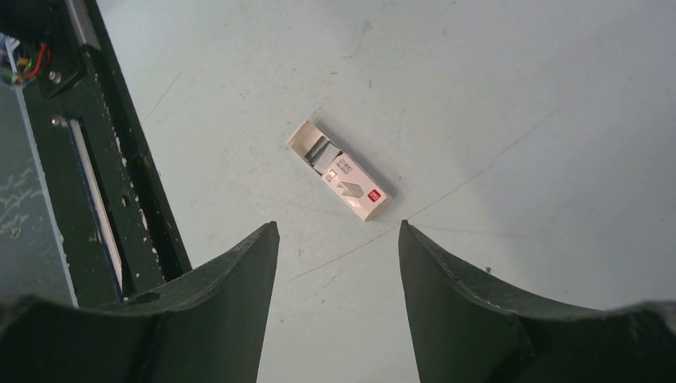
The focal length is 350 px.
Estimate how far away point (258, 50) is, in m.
0.350
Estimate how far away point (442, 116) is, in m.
0.287
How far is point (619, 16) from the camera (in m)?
0.255
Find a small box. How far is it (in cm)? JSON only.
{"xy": [343, 175], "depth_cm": 28.7}
